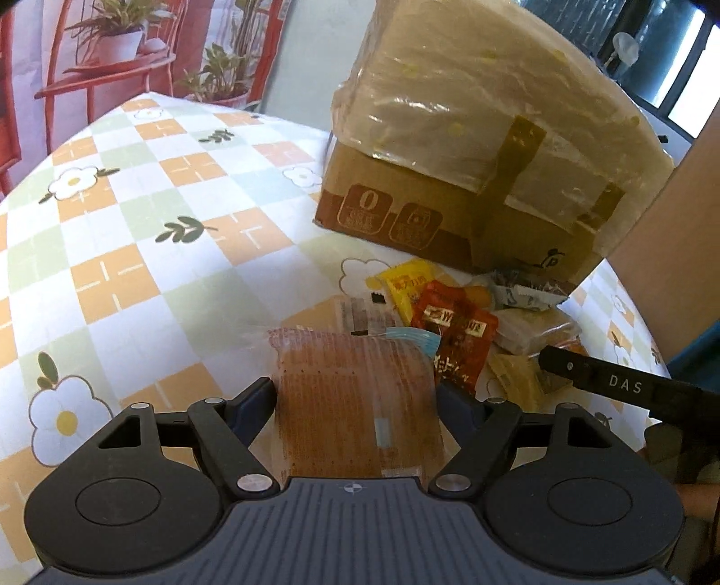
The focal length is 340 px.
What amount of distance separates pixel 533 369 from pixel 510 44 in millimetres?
233

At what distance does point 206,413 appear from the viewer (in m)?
0.088

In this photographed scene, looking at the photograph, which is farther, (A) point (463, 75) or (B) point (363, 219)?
(B) point (363, 219)

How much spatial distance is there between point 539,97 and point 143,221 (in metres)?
0.308

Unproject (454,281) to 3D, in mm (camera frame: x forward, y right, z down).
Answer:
(299, 90, -23)

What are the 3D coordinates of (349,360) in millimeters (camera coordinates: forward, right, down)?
(133, -3, 22)

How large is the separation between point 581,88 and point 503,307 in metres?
0.196

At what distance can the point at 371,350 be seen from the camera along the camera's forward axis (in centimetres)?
13.7

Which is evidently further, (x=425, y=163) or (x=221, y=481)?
(x=425, y=163)

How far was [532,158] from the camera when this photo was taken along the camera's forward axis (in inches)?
8.28

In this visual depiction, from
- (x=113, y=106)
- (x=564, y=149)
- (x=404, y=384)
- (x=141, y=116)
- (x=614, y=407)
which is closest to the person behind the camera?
(x=404, y=384)

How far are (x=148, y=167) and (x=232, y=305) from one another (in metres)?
0.188

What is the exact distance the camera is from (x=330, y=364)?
5.17 inches

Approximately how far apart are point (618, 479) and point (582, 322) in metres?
0.372

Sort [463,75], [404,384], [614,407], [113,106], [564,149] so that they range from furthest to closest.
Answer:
[113,106], [614,407], [564,149], [463,75], [404,384]

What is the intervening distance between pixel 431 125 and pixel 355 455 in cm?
20.3

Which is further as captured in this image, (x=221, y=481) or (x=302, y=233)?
(x=302, y=233)

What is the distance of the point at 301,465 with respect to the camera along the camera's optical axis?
0.110m

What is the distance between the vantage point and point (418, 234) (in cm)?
27.9

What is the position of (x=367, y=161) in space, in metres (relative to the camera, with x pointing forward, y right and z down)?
(0.228, 0.008, -0.105)

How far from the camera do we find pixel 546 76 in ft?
0.521

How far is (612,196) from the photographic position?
22.5 cm

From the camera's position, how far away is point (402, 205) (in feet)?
0.843
